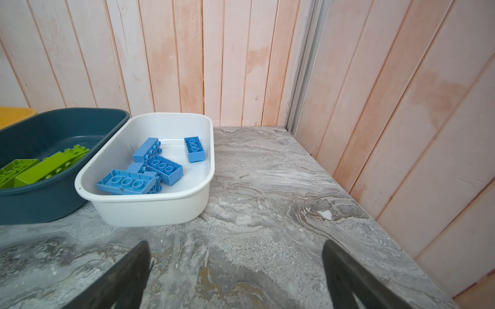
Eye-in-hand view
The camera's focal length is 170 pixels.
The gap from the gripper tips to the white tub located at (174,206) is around 5.4 inches.
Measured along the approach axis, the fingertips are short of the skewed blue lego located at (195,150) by 10.3 inches.
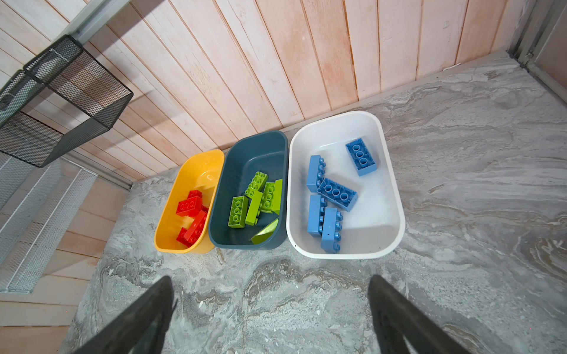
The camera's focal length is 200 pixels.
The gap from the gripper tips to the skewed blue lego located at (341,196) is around 11.3 inches.
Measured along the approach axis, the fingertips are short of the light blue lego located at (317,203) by 9.2 inches.
